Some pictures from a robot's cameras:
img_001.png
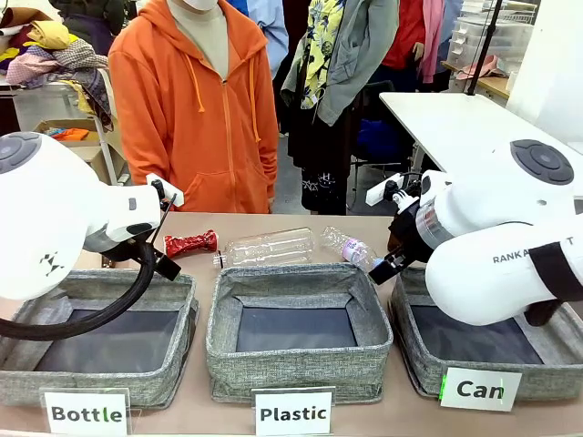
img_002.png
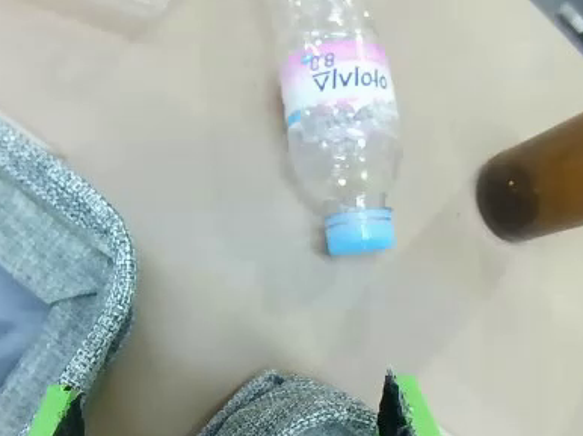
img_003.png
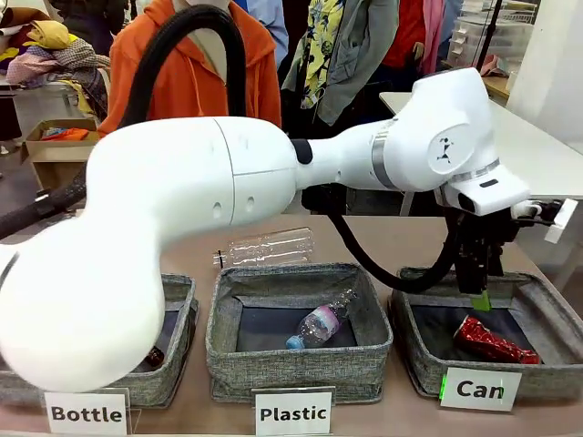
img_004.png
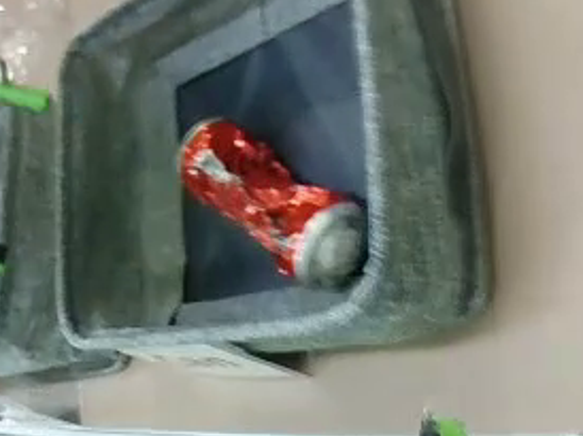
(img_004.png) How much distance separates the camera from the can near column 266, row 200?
43.0 cm
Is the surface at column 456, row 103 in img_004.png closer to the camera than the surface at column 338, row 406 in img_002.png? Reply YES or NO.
NO
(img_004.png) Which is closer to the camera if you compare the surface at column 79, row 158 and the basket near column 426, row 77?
the basket near column 426, row 77
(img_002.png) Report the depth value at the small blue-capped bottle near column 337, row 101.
24.1 cm
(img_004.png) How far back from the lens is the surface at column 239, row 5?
49.4 cm
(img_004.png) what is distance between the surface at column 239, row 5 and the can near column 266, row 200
14.6 cm
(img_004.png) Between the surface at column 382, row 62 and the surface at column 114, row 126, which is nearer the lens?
the surface at column 382, row 62
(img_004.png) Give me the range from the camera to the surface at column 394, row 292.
32.1 cm
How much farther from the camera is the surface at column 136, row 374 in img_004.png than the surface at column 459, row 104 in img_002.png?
27.1 cm
